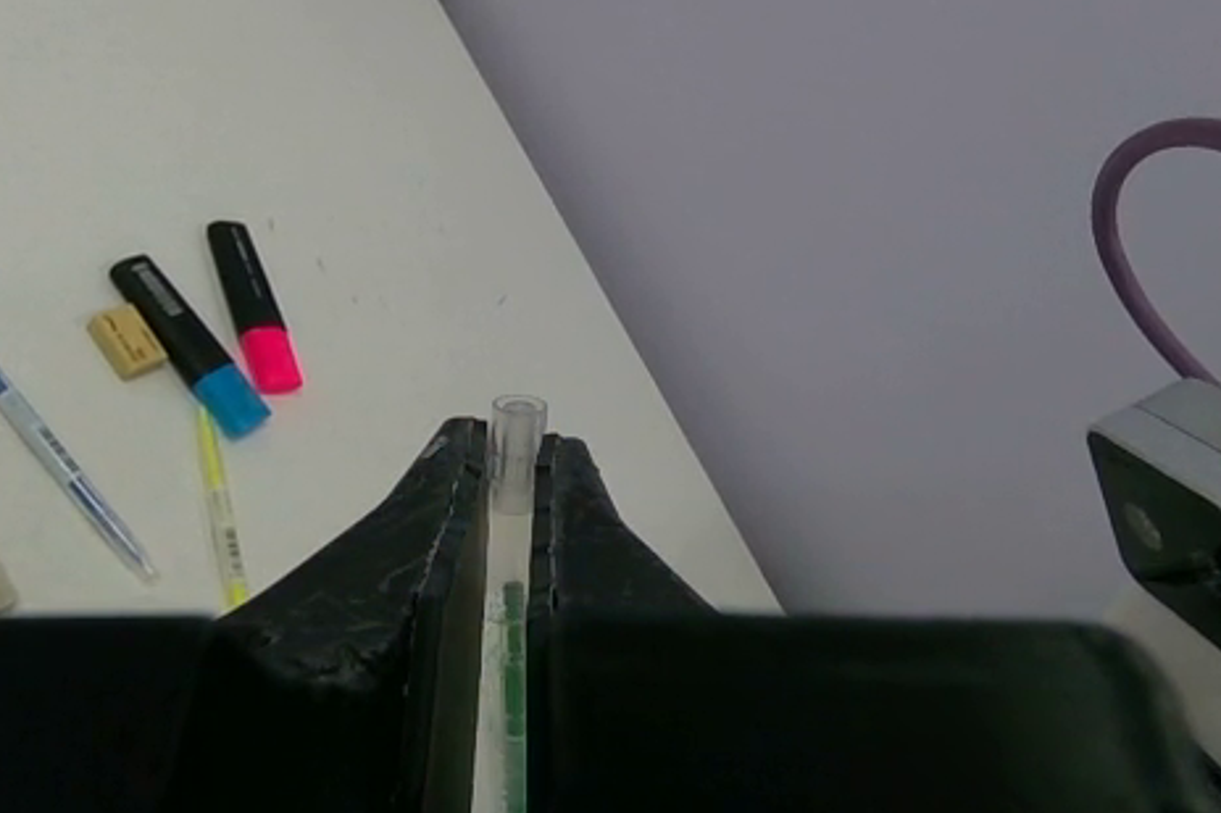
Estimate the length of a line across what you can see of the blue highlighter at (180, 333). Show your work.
Physical span ~ 10.7 cm
Opposite edges: (123, 258), (253, 430)
Span in the image = sqrt((253 - 123)**2 + (430 - 258)**2) = 216 px
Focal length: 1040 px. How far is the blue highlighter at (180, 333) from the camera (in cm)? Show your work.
Distance = focal length * physical span / span in the image = 1040 * 10.7 / 216 = 51.5 cm
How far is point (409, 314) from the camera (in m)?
0.650
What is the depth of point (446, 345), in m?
0.660
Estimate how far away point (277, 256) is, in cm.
60.0
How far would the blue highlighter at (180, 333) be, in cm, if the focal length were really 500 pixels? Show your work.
Distance = focal length * physical span / span in the image = 500 * 10.7 / 216 = 24.8 cm
